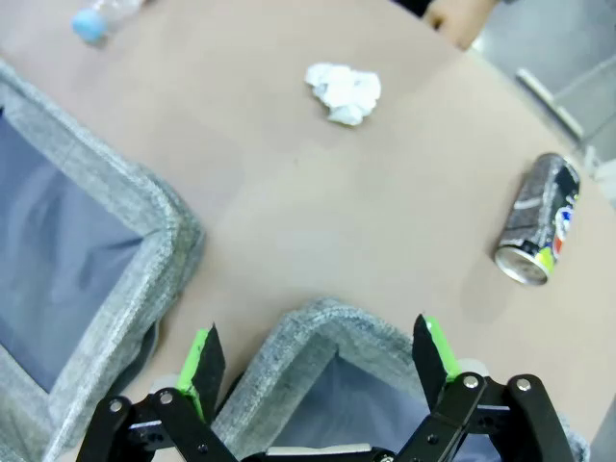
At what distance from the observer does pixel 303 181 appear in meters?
0.258

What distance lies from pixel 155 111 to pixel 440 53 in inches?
10.41

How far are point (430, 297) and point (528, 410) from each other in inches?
7.45

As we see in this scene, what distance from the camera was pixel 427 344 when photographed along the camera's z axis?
0.118 m

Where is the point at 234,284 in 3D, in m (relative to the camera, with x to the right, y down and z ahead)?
(-0.051, 0.031, 0.242)

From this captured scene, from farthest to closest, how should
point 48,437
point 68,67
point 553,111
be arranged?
point 553,111 → point 68,67 → point 48,437

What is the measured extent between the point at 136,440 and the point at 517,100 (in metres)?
0.400

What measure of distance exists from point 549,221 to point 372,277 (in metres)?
0.152

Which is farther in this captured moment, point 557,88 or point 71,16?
point 557,88

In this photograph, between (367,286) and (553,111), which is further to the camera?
(553,111)

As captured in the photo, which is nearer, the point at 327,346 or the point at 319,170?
the point at 327,346

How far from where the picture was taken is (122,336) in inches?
6.25

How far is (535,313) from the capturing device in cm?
27.4

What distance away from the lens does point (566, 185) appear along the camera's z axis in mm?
243

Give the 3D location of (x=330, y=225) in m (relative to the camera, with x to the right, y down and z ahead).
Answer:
(0.017, -0.010, 0.257)

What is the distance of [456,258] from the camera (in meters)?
0.268

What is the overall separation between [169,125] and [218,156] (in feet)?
0.157

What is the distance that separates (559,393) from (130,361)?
391 millimetres

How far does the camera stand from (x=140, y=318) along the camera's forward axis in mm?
177

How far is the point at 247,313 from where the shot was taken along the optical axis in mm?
241

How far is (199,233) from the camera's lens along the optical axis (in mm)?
234

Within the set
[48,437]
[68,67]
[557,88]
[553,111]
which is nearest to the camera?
[48,437]

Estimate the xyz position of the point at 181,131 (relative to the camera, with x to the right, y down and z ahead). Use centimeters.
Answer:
(-9.6, -8.3, 25.0)
